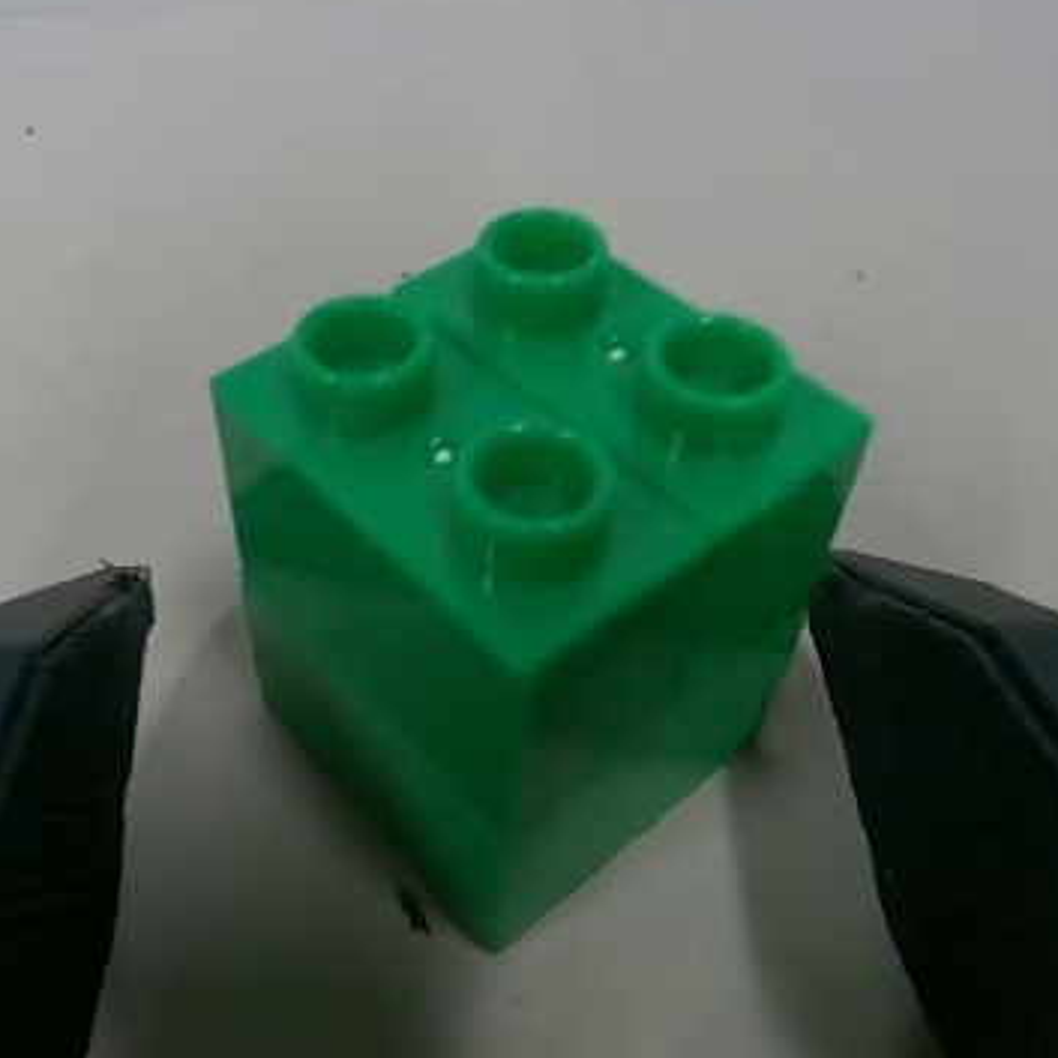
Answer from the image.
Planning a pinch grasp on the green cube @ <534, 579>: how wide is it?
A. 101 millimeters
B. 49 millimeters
B
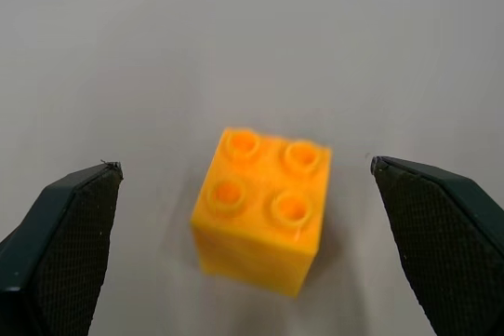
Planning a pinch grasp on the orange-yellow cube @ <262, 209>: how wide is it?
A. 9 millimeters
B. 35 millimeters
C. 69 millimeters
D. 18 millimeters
B
